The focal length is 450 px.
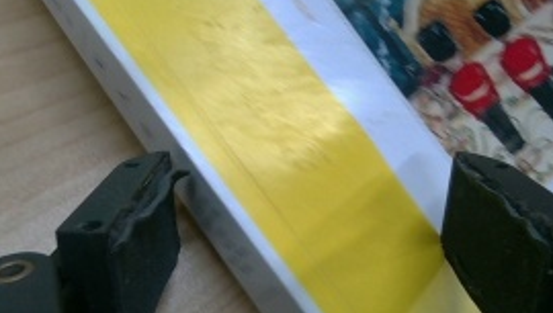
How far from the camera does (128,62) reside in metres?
0.097

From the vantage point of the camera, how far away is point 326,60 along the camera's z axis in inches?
4.75

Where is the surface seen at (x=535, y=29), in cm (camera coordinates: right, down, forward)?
(7.5, -3.7, 13.0)

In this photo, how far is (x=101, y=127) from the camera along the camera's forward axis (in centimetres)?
12.0

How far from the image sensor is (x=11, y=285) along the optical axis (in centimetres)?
6.1

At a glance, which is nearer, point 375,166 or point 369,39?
point 375,166

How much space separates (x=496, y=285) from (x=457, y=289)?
20 mm

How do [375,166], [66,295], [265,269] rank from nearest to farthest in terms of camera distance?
1. [66,295]
2. [265,269]
3. [375,166]

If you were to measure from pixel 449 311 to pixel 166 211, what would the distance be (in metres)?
0.064

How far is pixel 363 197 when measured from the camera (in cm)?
9.9

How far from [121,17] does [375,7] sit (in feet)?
0.229

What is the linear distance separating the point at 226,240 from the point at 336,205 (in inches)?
0.98

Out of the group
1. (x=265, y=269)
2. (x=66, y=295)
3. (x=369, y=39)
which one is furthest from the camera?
(x=369, y=39)

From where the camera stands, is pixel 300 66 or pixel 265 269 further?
pixel 300 66

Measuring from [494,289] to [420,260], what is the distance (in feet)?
0.065

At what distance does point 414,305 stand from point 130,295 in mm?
59

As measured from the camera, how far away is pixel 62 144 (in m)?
0.113

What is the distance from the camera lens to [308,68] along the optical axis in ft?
0.382

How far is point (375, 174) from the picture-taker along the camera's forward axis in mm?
104

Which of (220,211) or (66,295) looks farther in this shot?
(220,211)

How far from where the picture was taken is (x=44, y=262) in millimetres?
65

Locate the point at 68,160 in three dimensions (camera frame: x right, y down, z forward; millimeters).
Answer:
(-52, 1, 112)

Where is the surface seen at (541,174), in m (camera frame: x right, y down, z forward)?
(0.073, 0.005, 0.121)
